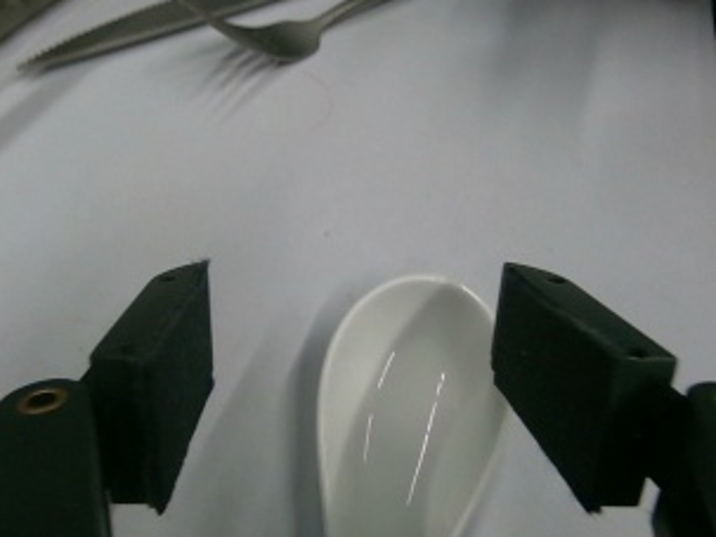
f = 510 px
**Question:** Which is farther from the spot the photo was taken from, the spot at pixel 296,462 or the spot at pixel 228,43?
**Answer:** the spot at pixel 228,43

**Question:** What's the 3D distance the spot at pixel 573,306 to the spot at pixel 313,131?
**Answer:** 11.8 cm

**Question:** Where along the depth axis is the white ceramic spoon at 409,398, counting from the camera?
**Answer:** 13.1 cm

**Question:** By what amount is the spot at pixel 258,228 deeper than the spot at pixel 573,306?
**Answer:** 6.7 cm

